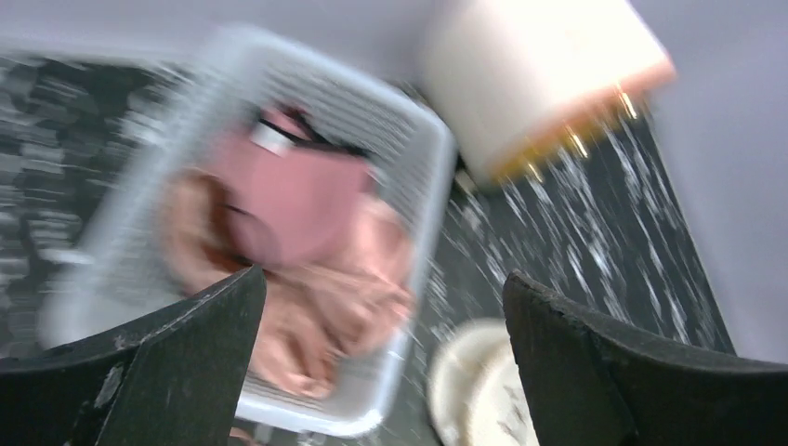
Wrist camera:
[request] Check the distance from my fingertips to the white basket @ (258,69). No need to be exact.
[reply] about 0.38 metres
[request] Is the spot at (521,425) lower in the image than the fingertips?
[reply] yes
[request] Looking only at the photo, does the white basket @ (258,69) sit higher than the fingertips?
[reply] yes
